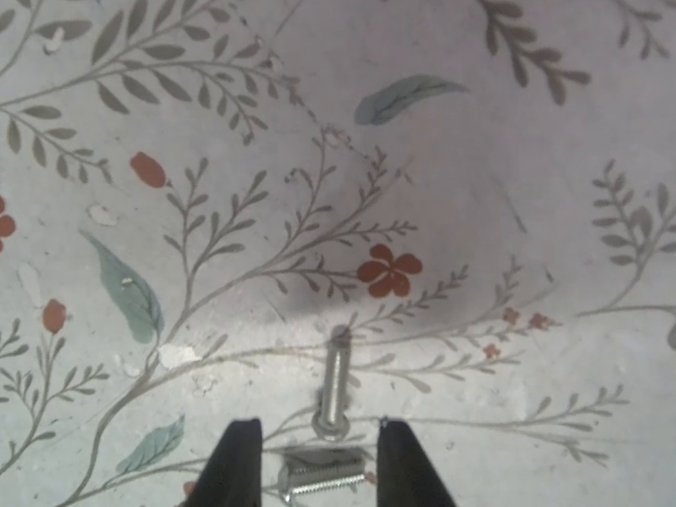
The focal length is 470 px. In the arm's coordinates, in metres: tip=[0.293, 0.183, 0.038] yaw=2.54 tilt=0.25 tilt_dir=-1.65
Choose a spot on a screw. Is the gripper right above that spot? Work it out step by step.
Screw: pixel (329, 420)
Going straight down, the gripper lands at: (332, 363)
Error right in the picture: about -0.001 m
Error up in the picture: about -0.016 m
Picture right, in the arm's axes = (cos(yaw), sin(yaw)) = (cos(2.54), sin(2.54)) = (-0.824, 0.566)
Picture up, in the arm's axes = (-sin(yaw), cos(yaw)) = (-0.566, -0.824)
Move = error right * picture right + error up * picture up = -0.001 * (-0.824, 0.566) + (-0.016) * (-0.566, -0.824) = (0.010, 0.013) m
New position = tip + move = (0.293, 0.183) + (0.010, 0.013) = (0.303, 0.196) m
Distance to move = sqrt(0.010^2 + 0.013^2) = 0.016 m
Lined up (within 0.02 m)? 0.016 < 0.02, so yes
